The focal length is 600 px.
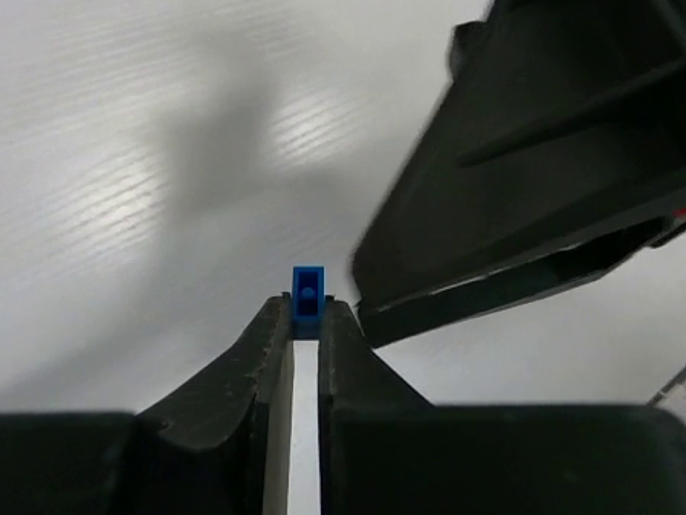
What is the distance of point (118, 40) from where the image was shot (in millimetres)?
276

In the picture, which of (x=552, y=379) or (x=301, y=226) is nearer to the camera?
(x=301, y=226)

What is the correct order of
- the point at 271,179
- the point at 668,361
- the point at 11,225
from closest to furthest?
1. the point at 11,225
2. the point at 271,179
3. the point at 668,361

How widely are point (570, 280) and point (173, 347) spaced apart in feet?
0.601

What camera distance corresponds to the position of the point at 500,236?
0.420ft

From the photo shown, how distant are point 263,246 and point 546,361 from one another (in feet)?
0.689

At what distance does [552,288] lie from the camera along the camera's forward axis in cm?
18.3

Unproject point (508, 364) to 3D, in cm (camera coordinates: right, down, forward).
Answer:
(10.4, 6.7, 38.1)

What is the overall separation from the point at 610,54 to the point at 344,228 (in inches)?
8.00

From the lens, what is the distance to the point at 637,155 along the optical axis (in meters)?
0.131

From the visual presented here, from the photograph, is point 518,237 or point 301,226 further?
point 301,226

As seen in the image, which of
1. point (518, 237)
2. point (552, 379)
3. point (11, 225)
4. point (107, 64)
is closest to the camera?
point (518, 237)

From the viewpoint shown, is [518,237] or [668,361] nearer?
[518,237]

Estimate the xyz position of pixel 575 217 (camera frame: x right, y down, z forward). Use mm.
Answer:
(48, -8, 125)

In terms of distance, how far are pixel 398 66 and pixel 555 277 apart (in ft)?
0.681

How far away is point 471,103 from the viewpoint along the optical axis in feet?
0.450

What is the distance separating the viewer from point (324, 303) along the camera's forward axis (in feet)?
0.471

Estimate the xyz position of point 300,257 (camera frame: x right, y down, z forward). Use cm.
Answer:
(-2.3, 0.0, 31.7)

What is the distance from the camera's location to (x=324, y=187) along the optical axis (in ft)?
1.065

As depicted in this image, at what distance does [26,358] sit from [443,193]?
0.681 ft

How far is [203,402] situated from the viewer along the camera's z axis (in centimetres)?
8.5

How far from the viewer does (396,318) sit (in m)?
0.179

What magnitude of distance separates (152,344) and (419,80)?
0.215 m
